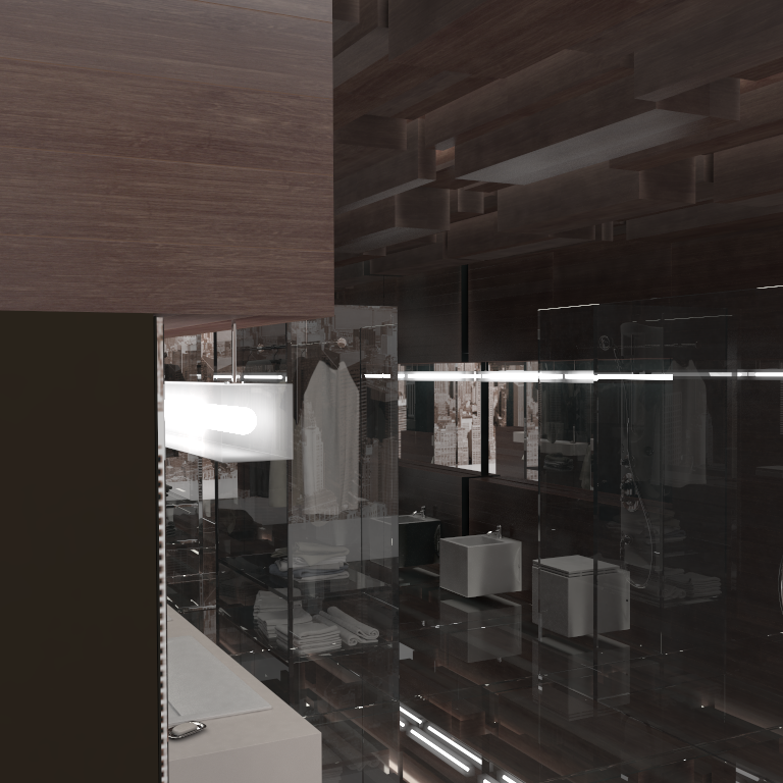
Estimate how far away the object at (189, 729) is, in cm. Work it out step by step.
Edges: (168, 735), (205, 724)
Actual size ≈ 9.4 cm
Size in pixels = √((205 - 168)² + (735 - 724)²) = 39 px
Focal length ≈ 900 px
Distance = focal length · actual size / size in pixels = 900 · 9.4 / 39 = 216.9 cm
